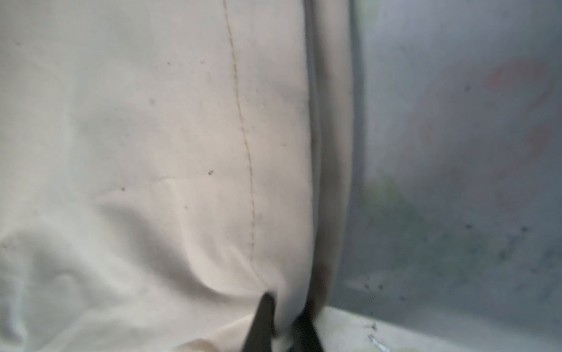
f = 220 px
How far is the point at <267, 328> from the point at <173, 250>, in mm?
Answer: 51 mm
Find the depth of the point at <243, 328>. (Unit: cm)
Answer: 10.4 cm
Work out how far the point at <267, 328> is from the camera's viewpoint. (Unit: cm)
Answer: 7.0 cm
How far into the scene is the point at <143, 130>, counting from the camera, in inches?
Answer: 3.3 in
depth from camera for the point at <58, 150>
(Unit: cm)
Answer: 9.5 cm
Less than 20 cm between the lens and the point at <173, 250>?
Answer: yep
